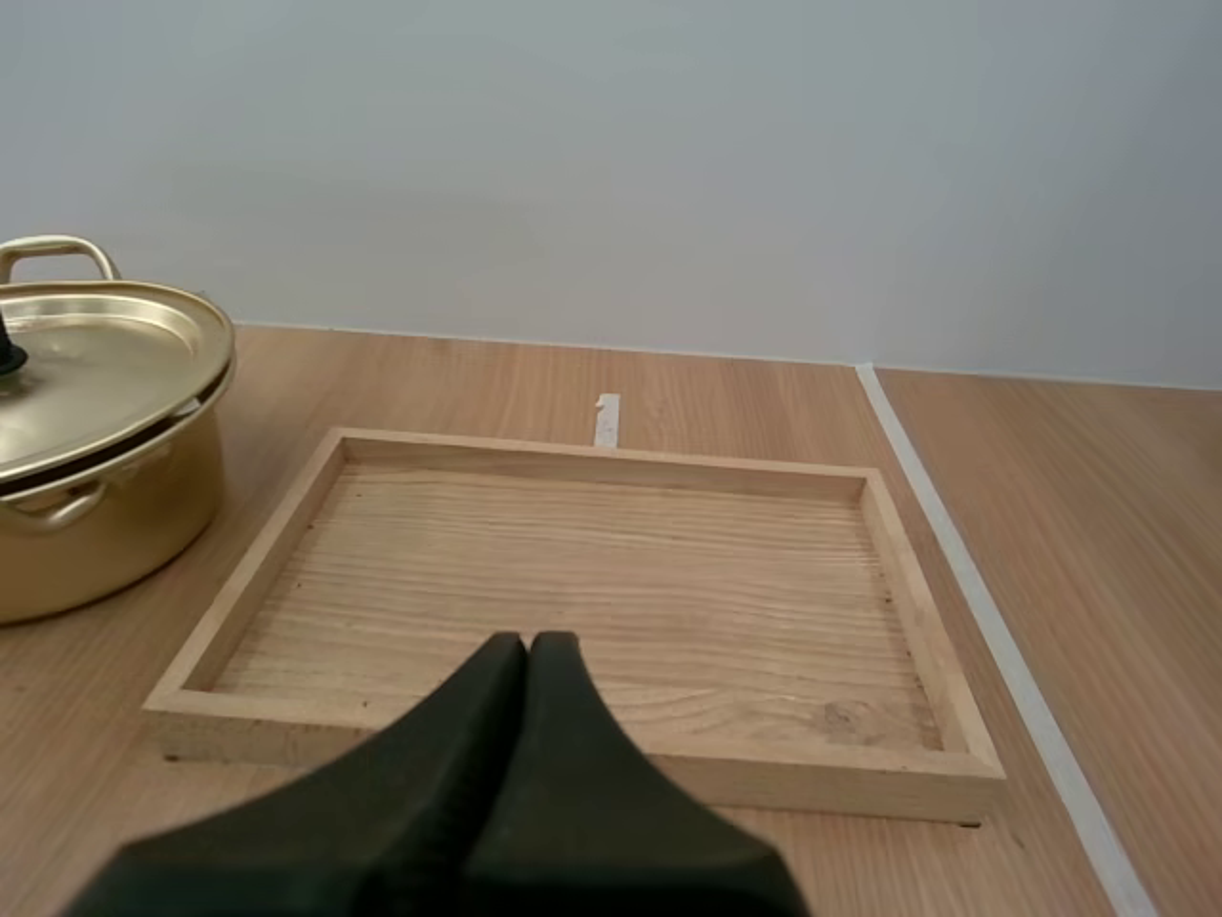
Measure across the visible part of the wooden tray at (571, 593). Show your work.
Real size: about 26.0 cm
Edge pixels: (222, 590), (951, 649)
Apparent size = sqrt((951 - 222)^2 + (649 - 590)^2) = 731 px
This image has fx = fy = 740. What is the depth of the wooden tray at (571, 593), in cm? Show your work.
Depth = focal length * real size / apparent size = 740 * 26.0 / 731 = 26.3 cm
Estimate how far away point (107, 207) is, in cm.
44.2
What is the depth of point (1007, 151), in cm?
40.4
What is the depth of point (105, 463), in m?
0.247
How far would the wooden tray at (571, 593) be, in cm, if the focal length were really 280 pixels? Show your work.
Depth = focal length * real size / apparent size = 280 * 26.0 / 731 = 10.0 cm
